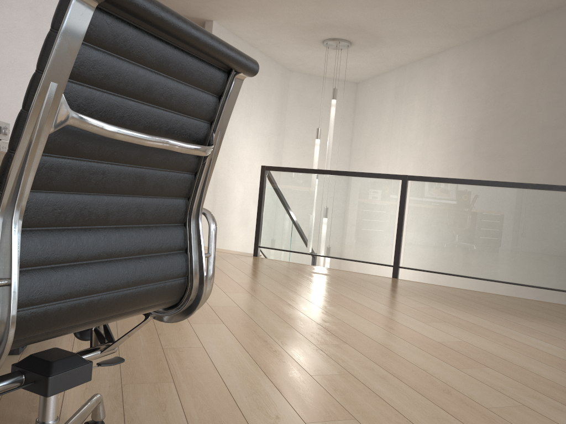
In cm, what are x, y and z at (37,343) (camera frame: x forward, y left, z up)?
(204, 102, -55)

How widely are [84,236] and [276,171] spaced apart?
4.50 m

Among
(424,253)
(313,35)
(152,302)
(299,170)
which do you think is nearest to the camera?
(152,302)

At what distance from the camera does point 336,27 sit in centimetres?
569

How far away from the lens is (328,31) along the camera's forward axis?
587 cm

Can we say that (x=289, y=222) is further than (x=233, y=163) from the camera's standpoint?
No

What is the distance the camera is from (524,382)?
210cm

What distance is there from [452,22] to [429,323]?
3610 mm

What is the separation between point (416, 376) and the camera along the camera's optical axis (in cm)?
206

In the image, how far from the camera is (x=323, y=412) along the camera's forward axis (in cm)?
163

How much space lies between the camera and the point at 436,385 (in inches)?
77.7

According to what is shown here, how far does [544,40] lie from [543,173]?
4.27 ft

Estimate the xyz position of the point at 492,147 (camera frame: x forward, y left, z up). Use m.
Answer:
(5.29, -2.26, 0.70)

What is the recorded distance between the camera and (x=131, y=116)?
84 centimetres

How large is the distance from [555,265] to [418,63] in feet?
11.8

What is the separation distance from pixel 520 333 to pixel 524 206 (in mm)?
1658

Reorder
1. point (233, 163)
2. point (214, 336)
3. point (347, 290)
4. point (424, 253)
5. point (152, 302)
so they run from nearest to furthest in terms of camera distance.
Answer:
1. point (152, 302)
2. point (214, 336)
3. point (347, 290)
4. point (424, 253)
5. point (233, 163)

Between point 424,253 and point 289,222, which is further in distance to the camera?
point 289,222

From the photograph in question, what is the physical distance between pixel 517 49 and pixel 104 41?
17.4 feet

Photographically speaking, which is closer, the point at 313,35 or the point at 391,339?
the point at 391,339

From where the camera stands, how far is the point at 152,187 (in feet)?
3.15

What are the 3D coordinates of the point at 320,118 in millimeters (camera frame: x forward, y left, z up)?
(8136, -628, 1546)

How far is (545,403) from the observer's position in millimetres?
1892
